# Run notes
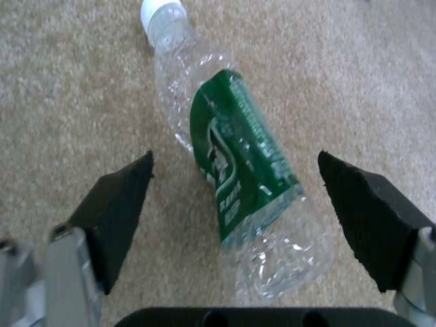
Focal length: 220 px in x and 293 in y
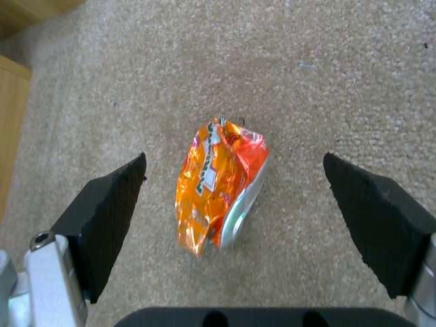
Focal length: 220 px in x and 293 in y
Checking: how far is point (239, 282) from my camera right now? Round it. About 18 centimetres.
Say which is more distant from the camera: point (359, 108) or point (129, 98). Point (129, 98).
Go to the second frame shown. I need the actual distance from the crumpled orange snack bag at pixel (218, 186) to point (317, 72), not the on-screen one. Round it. About 11 centimetres.
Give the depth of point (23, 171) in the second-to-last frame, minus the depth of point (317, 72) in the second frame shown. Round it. -6 centimetres.
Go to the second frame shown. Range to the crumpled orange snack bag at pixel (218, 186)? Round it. About 15 centimetres.
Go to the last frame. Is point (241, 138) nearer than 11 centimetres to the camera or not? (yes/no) No.
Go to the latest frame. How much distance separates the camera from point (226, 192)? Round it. About 15 centimetres.
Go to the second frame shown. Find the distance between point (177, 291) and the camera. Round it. About 21 centimetres.
